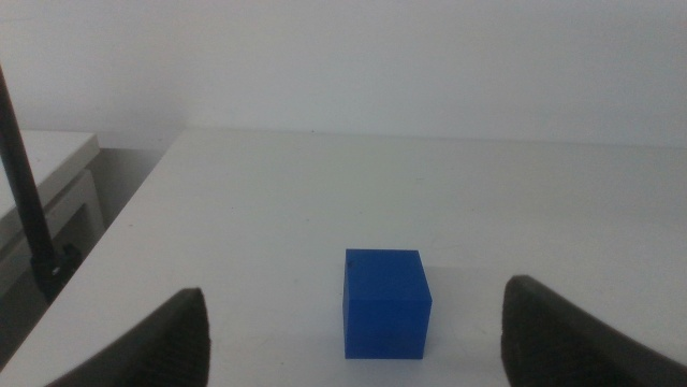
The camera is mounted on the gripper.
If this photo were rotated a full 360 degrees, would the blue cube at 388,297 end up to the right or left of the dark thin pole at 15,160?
Right
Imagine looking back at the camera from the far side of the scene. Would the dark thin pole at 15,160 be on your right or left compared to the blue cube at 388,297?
Right
